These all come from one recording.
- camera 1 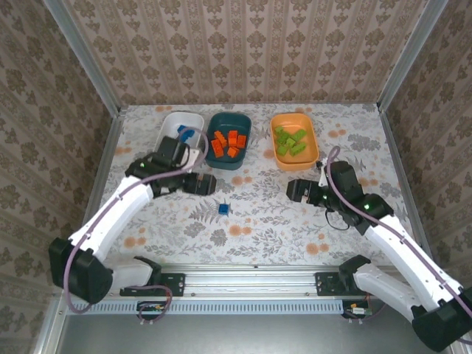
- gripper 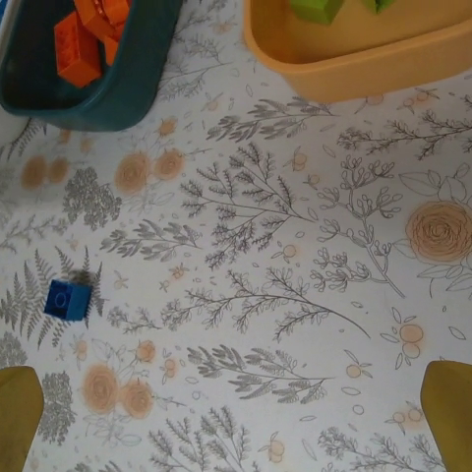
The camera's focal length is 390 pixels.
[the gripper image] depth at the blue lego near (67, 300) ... 0.34 m
